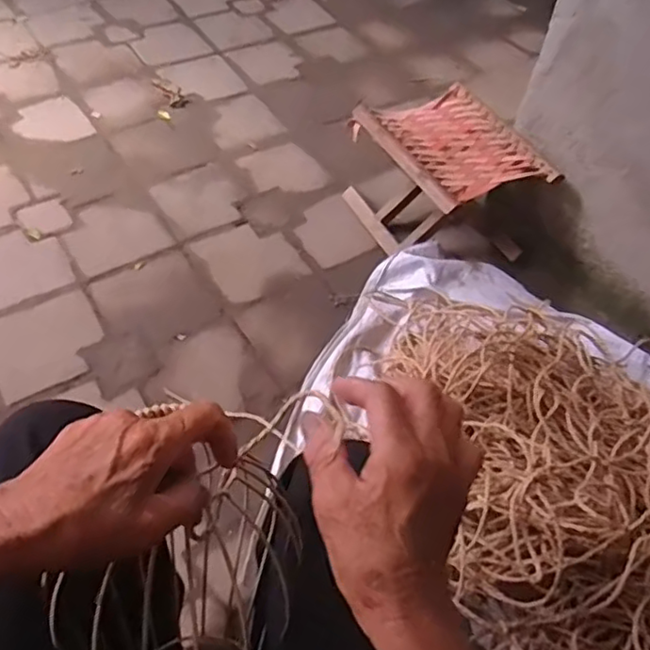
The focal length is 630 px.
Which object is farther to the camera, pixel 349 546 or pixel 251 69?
pixel 251 69

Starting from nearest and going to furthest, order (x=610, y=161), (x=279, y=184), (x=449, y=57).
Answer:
(x=610, y=161) → (x=279, y=184) → (x=449, y=57)

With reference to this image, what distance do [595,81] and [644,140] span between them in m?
0.130

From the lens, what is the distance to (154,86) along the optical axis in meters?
1.645

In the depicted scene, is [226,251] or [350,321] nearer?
[350,321]

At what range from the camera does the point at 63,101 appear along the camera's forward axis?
5.133ft

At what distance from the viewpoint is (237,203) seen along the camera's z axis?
139.1cm

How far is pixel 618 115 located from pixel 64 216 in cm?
107.6

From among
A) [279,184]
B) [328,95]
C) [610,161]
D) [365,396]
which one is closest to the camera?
[365,396]

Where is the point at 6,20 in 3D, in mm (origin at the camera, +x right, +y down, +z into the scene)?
(-914, -874, 1804)

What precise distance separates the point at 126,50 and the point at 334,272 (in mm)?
991

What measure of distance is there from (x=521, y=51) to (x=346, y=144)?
2.797 feet

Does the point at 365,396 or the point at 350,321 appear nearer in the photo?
the point at 365,396

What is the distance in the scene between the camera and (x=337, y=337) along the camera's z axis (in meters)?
1.141

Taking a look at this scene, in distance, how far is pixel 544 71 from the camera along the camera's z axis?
3.753 feet

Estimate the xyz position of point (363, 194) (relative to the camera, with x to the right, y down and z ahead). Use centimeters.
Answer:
(8.5, -29.1, 140.3)

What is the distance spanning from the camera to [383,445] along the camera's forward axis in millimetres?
325

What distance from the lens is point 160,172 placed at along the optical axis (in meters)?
1.414

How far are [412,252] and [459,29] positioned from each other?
1100mm

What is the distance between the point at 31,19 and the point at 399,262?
1382mm

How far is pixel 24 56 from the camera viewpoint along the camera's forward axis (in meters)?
1.683

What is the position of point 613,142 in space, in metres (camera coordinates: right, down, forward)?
(0.501, -0.316, 1.091)

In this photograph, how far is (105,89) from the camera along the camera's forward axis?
1.615 meters
